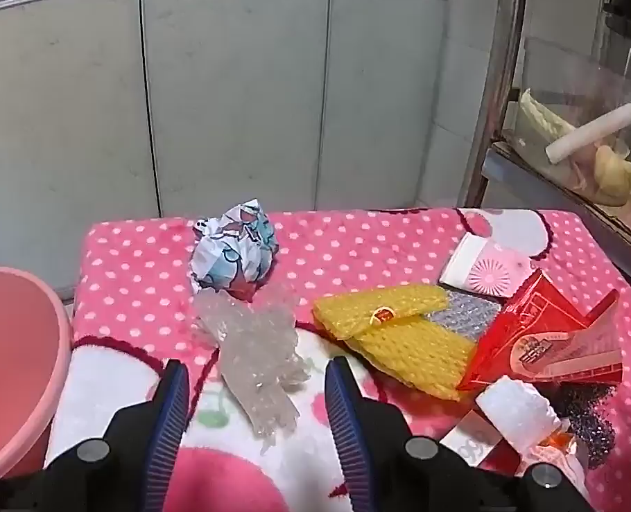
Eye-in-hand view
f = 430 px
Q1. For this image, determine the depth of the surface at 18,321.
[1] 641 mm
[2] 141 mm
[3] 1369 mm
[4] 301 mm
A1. [4] 301 mm

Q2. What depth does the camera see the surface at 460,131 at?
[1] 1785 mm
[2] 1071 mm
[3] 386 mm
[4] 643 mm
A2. [2] 1071 mm

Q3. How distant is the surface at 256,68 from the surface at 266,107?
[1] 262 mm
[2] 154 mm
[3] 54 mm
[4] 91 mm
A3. [4] 91 mm

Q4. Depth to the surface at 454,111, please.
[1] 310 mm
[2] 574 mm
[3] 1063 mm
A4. [3] 1063 mm

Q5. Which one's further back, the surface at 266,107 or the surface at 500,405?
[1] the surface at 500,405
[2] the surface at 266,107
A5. [2] the surface at 266,107

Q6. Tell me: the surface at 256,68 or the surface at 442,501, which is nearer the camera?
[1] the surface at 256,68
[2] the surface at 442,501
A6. [2] the surface at 442,501

